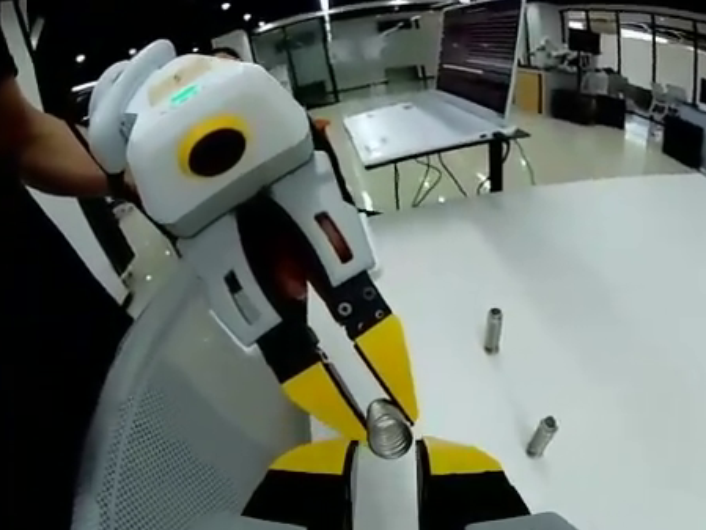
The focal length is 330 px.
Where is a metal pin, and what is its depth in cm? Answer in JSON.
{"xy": [541, 436], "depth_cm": 22.2}
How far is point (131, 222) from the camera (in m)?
3.502
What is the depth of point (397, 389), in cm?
14.0
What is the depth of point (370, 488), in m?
0.255
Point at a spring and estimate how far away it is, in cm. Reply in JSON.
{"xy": [387, 428], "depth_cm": 12.7}
